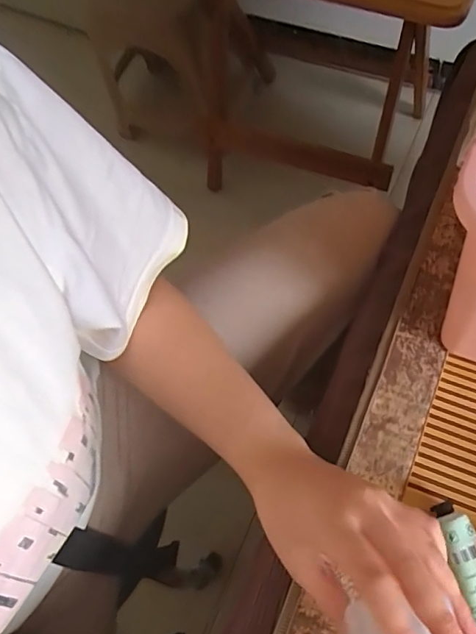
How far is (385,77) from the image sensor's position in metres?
1.119

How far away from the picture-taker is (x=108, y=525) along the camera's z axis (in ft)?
1.545

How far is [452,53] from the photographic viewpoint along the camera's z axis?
1022 millimetres

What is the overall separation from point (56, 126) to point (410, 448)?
0.976 feet

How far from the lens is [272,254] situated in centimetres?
47.2

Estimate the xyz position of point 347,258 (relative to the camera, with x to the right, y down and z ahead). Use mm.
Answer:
(106, -53, 461)

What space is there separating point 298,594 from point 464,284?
22.9cm

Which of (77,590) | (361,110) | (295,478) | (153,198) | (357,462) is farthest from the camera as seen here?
(361,110)

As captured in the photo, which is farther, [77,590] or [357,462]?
[77,590]

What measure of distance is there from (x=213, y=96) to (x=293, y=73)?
327 mm

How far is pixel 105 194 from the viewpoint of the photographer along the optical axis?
340 millimetres

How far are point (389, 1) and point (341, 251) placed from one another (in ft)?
0.835

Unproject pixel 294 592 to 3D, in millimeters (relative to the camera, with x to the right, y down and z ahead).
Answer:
(38, 185, 308)

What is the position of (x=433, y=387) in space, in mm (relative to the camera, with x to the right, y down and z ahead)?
(151, 55, 355)

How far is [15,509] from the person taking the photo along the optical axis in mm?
282

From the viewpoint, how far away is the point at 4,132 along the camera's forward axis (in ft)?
0.840

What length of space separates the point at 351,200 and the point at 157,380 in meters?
0.249

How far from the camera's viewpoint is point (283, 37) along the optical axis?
3.845 ft

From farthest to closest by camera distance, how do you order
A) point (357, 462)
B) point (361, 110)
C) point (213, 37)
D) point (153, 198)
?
point (361, 110)
point (213, 37)
point (153, 198)
point (357, 462)

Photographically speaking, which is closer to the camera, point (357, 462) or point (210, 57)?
point (357, 462)

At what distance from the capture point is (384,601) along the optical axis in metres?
0.214

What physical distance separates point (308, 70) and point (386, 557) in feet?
3.975

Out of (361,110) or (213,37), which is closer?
(213,37)
